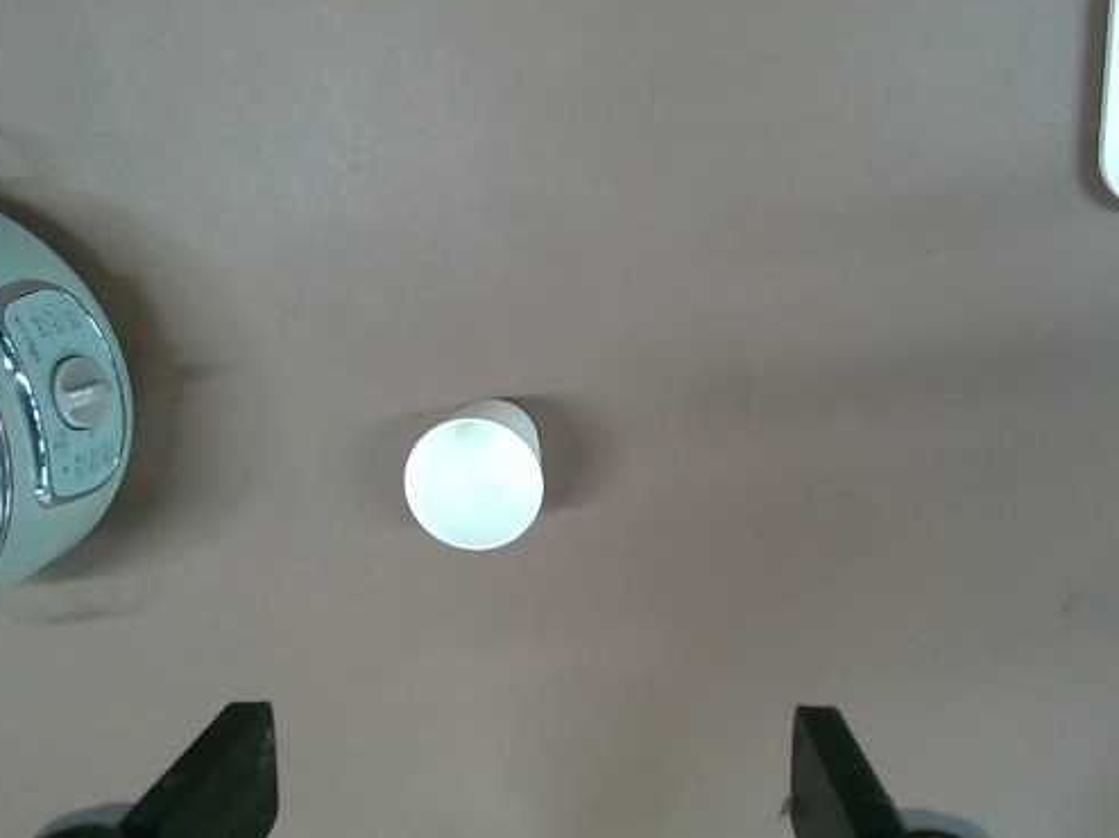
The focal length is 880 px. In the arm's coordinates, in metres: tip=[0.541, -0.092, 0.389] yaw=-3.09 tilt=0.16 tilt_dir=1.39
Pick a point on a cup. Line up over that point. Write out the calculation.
Cup: at (474, 469)
Spot straight below the gripper: (595, 369)
Gap right in the picture ≈ -0.063 m
Gap up in the picture ≈ -0.037 m
Picture right, in the arm's axes = (cos(yaw), sin(yaw)) = (cos(-3.09), sin(-3.09)) = (-0.999, -0.052)
Picture up, in the arm's axes = (-sin(yaw), cos(yaw)) = (0.052, -0.999)
Move = gap right × picture right + gap up × picture up = -0.063 × (-0.999, -0.052) + (-0.037) × (0.052, -0.999) = (0.061, 0.040) m
Target = tip + move = (0.541, -0.092) + (0.061, 0.040) = (0.602, -0.052) m
Distance to move = √(0.061² + 0.040²) = 0.073 m
Lined up already (within 0.02 m)? 0.073 ≥ 0.02, so no
